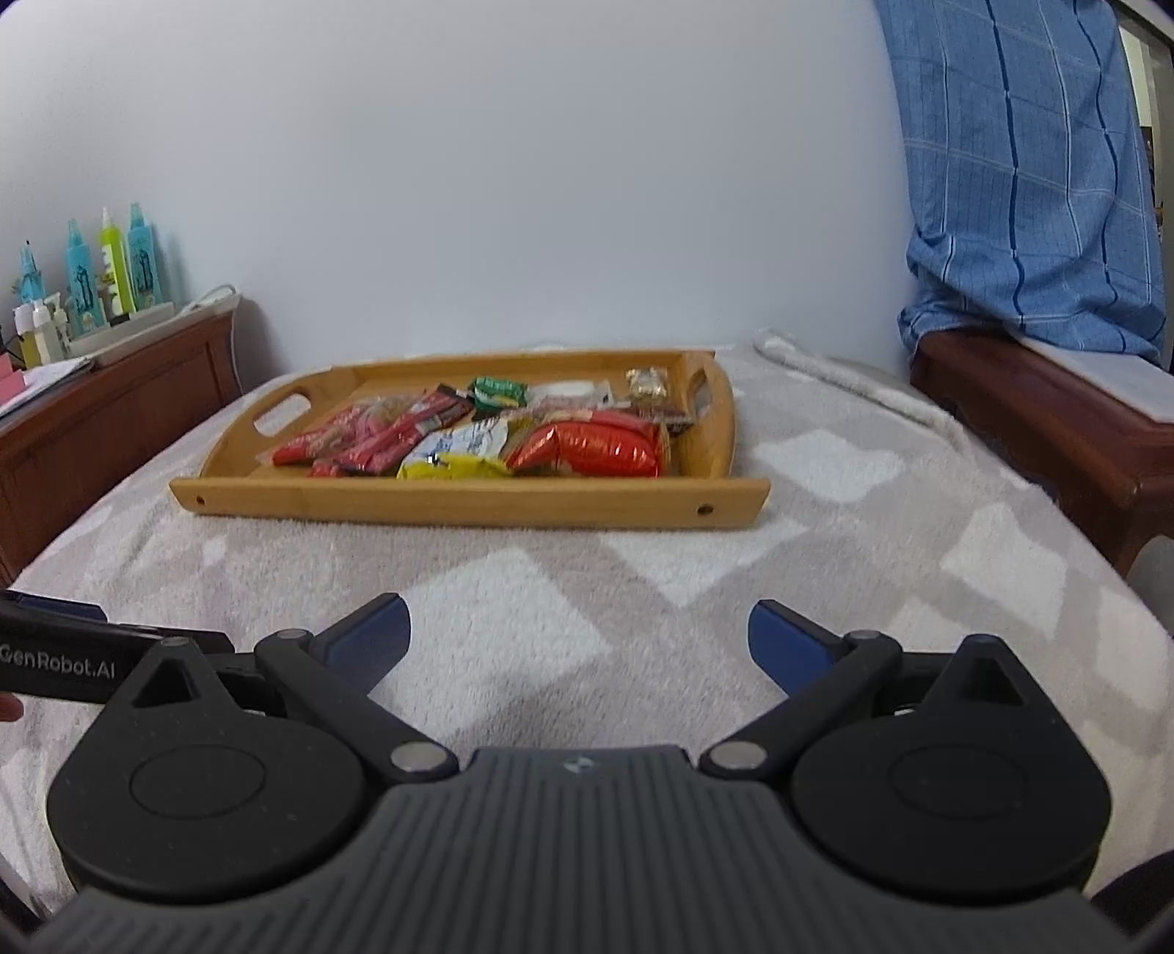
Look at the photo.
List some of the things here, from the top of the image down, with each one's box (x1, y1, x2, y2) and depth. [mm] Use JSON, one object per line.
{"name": "blue spray bottle", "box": [126, 203, 165, 310], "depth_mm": 623}
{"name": "wooden tray", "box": [170, 351, 770, 529], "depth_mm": 296}
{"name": "green snack packet", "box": [470, 376, 527, 412], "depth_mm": 384}
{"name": "red snack packet", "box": [335, 385, 473, 475], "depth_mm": 318}
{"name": "red snack packet", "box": [271, 401, 373, 466], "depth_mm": 345}
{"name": "red snack packet", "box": [506, 411, 663, 477], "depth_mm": 280}
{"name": "yellow snack packet", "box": [397, 451, 511, 480], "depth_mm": 295}
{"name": "red snack packet", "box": [308, 458, 346, 477], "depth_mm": 311}

